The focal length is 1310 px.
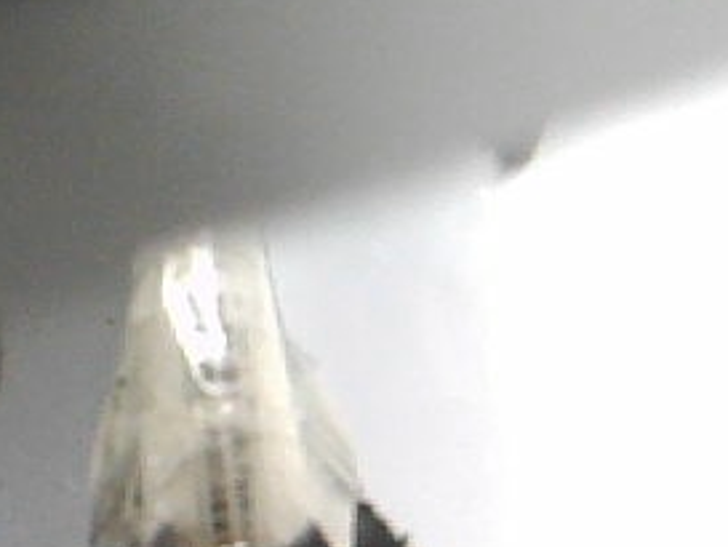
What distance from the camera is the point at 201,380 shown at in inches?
5.36

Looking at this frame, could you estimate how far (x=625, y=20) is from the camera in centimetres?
26.9

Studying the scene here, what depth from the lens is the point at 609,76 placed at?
0.992 ft

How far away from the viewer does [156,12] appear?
178 mm

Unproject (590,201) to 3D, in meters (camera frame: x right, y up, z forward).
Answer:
(0.159, 0.051, 0.949)

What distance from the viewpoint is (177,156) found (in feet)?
0.63

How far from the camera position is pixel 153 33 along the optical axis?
18.0cm

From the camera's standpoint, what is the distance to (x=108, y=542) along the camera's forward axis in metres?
0.12

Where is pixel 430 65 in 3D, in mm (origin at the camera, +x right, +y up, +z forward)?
(11, 34, 221)

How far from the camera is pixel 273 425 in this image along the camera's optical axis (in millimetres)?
132

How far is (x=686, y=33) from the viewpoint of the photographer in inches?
11.64

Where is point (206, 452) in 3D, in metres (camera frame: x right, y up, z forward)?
(-0.015, -0.018, 0.128)

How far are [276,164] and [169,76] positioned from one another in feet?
0.08

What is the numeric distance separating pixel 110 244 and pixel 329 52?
44 millimetres
